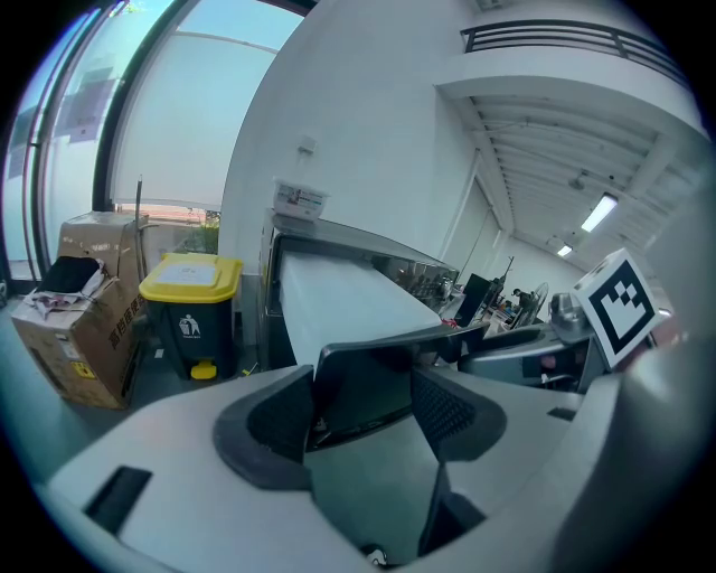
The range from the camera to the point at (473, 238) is 291.1cm.
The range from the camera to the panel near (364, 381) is 9.3cm.
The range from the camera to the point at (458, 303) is 181.6cm.
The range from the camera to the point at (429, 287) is 43.1cm.
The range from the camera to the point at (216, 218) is 86.1cm.
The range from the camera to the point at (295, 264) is 16.4cm.
